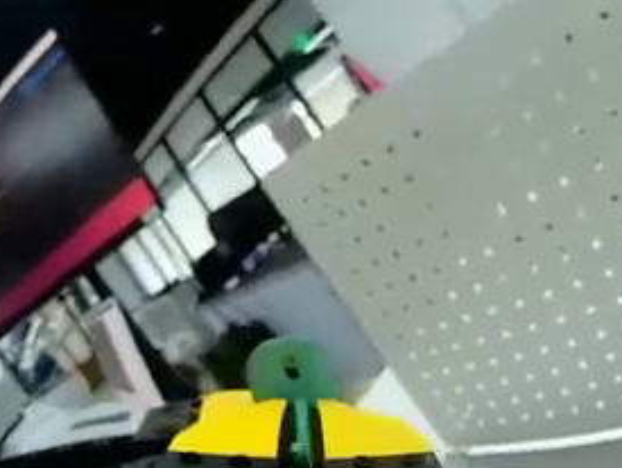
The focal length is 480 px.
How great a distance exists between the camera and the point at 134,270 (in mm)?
6036

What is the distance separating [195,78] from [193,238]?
2.01m

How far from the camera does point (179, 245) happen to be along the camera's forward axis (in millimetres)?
5800

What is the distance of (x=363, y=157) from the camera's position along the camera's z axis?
0.36 metres

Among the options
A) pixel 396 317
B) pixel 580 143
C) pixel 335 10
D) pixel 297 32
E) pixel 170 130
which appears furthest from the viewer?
pixel 170 130

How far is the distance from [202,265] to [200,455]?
2971mm

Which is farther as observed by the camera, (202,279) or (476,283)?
(202,279)

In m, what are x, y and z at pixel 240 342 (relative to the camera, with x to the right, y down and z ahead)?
(-0.387, 0.613, 2.624)

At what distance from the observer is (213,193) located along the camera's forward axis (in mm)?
5389

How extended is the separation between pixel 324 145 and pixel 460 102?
12.2cm

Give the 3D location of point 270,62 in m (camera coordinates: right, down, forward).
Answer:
(-0.369, -1.557, 4.154)

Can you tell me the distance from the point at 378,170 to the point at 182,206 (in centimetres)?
564.2

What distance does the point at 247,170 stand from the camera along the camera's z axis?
4.90 metres

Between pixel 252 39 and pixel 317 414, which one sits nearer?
pixel 317 414

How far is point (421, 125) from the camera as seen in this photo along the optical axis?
32.3 centimetres

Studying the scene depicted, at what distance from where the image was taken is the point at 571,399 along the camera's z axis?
36.2cm

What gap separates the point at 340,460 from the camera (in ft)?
0.29

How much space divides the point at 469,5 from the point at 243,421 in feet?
9.63

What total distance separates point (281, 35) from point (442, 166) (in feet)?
13.11

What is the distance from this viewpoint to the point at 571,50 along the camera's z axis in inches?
9.40

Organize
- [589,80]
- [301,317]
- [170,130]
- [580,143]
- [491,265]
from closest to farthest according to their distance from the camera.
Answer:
[589,80], [580,143], [491,265], [301,317], [170,130]

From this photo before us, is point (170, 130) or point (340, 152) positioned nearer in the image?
point (340, 152)

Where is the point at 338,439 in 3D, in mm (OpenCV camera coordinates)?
(6, 44, 95)
